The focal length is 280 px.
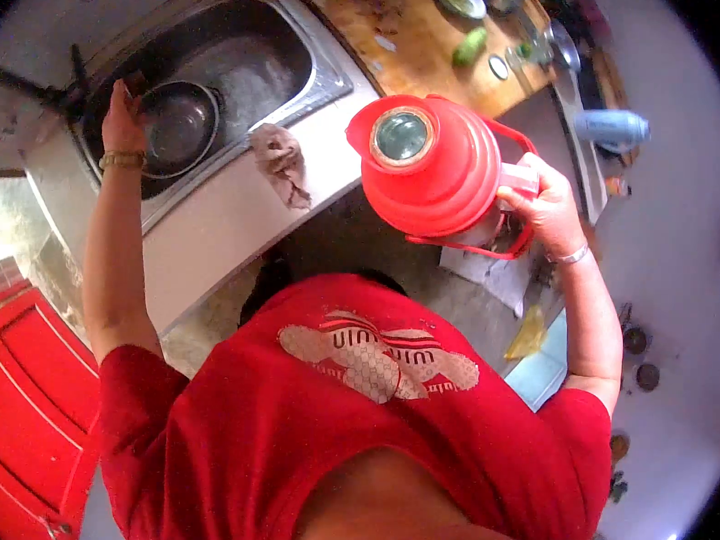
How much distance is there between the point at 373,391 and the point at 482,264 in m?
1.607

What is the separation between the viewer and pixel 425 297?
5.143 feet

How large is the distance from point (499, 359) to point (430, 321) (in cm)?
206.9

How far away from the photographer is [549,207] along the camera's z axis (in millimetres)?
228

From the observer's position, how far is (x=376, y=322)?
283mm

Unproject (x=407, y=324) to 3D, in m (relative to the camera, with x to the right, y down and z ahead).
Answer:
(0.049, 0.055, 0.282)

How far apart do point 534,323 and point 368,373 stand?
2196mm

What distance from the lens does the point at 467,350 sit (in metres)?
0.259

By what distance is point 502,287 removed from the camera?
1.783m

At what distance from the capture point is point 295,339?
0.227m

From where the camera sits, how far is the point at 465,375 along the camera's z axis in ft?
0.745

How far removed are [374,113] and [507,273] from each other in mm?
1884

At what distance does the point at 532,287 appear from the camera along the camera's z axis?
1.841 m

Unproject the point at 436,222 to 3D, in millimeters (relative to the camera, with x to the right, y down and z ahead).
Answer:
(70, -44, 247)

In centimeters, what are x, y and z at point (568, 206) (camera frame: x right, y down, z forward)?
(21.1, -6.5, 22.0)

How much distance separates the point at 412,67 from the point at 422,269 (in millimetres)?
1127

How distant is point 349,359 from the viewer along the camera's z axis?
228 mm
